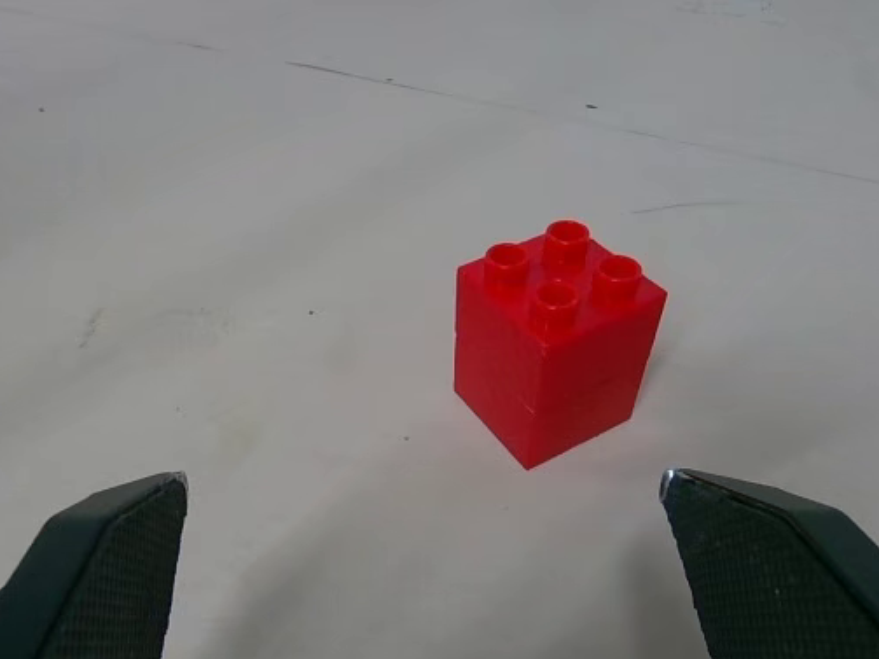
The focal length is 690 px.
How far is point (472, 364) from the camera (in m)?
0.153
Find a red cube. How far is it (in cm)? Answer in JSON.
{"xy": [560, 362], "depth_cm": 13.0}
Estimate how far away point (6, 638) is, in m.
0.060
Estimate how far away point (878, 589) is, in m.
0.065
